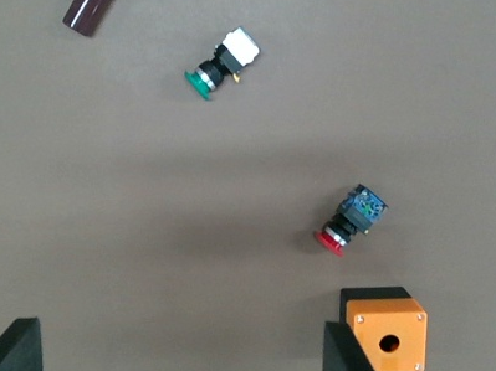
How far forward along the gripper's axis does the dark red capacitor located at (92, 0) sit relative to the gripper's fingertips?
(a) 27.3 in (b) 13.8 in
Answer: b
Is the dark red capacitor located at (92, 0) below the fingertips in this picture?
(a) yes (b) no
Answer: b
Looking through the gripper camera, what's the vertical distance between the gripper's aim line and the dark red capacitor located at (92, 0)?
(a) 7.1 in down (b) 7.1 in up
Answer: b
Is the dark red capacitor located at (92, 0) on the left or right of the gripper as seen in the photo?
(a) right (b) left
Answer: b
